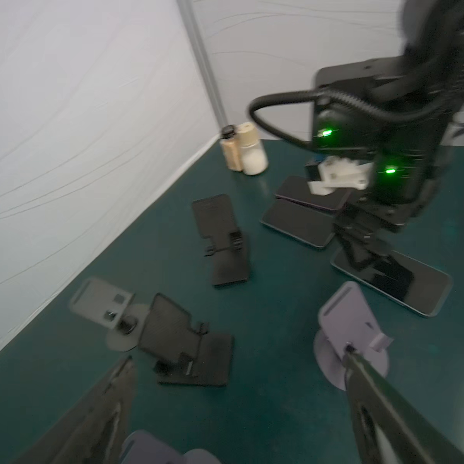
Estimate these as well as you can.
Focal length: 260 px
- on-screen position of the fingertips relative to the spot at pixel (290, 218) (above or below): below
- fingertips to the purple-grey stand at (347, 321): 219 mm
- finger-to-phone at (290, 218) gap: 444 mm
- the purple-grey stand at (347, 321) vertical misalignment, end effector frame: 123 mm down
